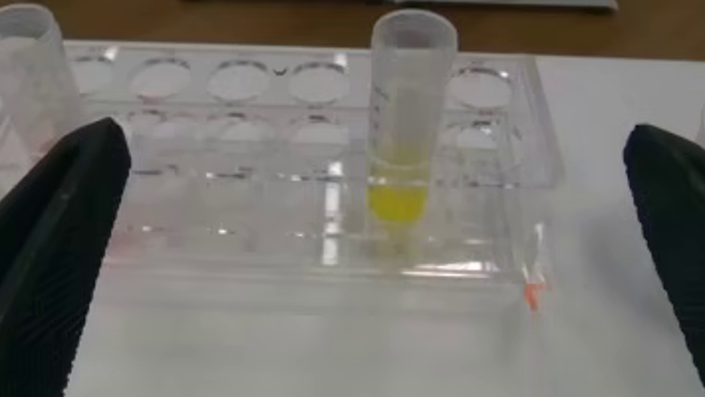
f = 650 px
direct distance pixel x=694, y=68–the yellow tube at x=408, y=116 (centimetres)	27
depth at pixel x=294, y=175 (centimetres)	27
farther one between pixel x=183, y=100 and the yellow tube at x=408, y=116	pixel x=183, y=100
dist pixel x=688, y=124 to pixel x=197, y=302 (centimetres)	30
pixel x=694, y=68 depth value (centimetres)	41
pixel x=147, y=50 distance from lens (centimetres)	30
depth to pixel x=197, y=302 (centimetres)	30
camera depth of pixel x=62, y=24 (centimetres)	164
